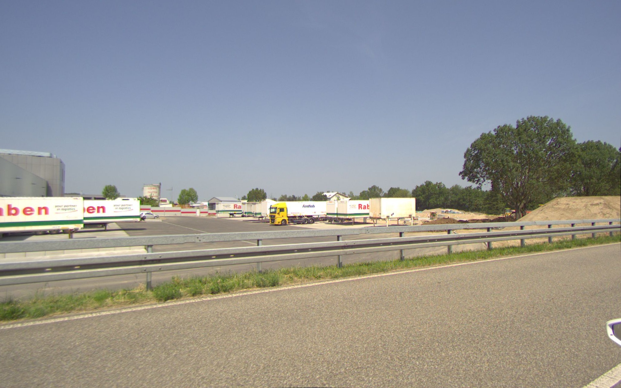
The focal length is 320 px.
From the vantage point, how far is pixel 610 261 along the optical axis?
8.15 m

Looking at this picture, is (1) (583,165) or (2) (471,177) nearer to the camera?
(2) (471,177)

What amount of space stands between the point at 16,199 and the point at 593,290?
34.9 m

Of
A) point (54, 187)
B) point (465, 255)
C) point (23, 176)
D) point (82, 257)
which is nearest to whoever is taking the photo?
point (465, 255)

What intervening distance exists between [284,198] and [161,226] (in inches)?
929

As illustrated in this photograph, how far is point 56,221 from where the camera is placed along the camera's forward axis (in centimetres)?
2692

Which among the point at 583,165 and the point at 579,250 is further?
the point at 583,165

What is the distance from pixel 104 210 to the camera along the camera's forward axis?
42301 millimetres

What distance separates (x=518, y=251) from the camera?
9517 millimetres

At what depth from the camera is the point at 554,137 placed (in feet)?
110

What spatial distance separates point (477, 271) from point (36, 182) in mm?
74170

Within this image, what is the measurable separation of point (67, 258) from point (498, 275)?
22.6 m

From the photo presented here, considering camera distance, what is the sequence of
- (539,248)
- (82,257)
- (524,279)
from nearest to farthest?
(524,279) → (539,248) → (82,257)

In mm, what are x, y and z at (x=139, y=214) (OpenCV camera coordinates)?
(-24792, 2537, 45484)

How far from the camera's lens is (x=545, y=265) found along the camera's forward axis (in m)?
7.45

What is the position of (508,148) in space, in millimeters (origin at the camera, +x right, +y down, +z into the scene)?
(21171, -4935, 34401)

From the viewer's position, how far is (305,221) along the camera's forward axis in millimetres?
53980

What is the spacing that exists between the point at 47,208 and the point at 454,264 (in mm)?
31880

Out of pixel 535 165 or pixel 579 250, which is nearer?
pixel 579 250

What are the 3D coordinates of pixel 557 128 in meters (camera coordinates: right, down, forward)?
(27.09, -7.17, 35.25)

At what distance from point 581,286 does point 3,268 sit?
77.9ft

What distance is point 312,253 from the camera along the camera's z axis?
22.2ft

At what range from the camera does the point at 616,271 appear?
6.95m
